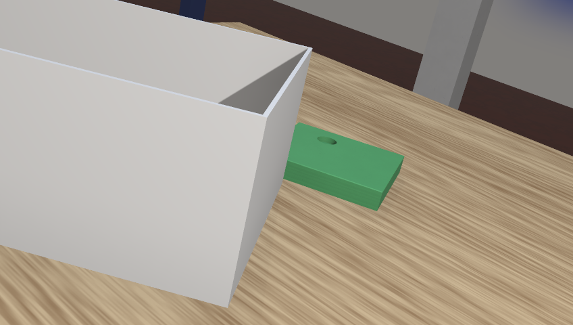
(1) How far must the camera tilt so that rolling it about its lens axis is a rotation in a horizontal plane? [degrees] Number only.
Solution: 68
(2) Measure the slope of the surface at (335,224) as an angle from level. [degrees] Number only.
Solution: 0
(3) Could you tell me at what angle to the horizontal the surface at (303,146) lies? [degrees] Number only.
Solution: 0
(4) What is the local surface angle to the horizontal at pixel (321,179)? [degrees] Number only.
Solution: 90
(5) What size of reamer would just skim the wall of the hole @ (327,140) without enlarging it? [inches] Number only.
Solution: 0.6
